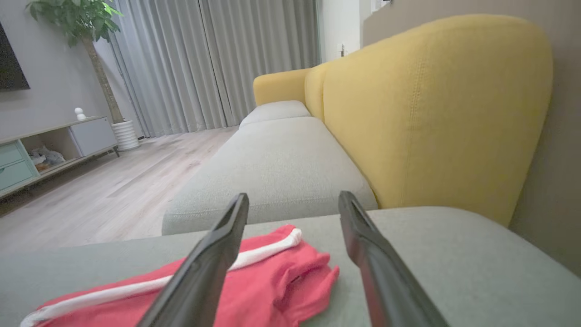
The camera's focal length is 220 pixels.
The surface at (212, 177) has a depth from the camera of 65.9 centimeters.
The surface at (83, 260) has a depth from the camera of 35.8 centimeters.
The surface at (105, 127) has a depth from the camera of 240.3 centimeters.
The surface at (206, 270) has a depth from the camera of 6.9 centimeters.
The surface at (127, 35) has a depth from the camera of 297.3 centimeters.
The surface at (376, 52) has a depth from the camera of 60.2 centimeters.
